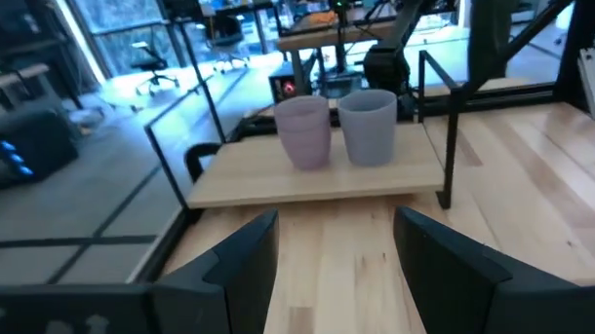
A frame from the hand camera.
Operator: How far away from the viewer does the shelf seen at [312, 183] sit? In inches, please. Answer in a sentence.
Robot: The shelf seen at [312, 183] sits about 19.1 in away.
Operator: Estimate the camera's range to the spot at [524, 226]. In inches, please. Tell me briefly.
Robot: Close to 15.6 in.
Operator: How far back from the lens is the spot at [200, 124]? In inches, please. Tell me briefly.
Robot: Roughly 125.6 in from the viewpoint.
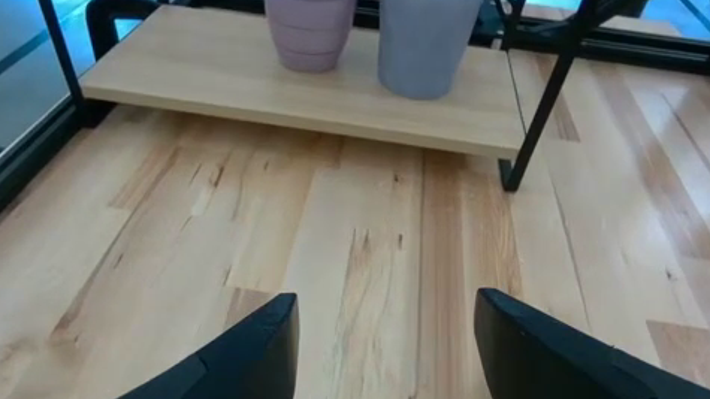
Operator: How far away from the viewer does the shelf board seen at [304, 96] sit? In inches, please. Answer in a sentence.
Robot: The shelf board seen at [304, 96] sits about 17.5 in away.
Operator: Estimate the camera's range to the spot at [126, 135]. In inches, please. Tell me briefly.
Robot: Close to 17.7 in.
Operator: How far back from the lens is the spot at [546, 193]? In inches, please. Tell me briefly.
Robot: Roughly 17.8 in from the viewpoint.
